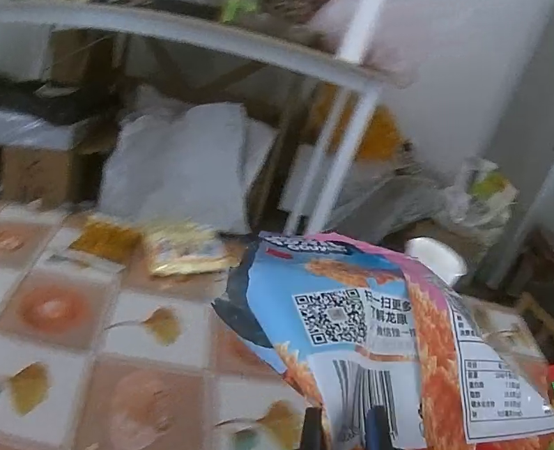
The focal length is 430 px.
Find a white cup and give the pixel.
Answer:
(435, 259)

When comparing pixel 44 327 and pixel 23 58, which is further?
pixel 23 58

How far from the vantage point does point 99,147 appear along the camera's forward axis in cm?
119.3

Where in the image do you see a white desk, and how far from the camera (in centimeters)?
(171, 25), 80.8 centimeters

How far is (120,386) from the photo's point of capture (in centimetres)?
29.8

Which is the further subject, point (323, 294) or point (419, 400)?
point (323, 294)

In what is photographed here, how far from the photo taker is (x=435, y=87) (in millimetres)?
1999

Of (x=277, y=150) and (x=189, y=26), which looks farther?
(x=277, y=150)

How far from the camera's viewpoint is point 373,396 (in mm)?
120

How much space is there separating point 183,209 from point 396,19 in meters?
0.93

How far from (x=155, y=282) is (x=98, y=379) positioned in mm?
147

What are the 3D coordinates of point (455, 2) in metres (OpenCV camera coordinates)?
(0.808, -1.154, 1.794)

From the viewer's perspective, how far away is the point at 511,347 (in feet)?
1.72

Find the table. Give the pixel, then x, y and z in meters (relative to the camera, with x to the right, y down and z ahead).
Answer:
(58,353), at (-0.183, 0.094, 0.308)

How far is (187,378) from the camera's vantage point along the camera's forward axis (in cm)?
32.7

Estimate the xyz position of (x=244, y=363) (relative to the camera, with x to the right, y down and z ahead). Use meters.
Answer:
(-0.030, 0.120, 0.361)

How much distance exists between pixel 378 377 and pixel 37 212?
50.5 centimetres

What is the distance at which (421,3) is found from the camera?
181.8 centimetres

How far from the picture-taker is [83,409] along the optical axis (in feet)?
0.88

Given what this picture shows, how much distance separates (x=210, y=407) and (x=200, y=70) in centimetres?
172.2

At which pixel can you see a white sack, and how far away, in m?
(176, 164), 1.402 m
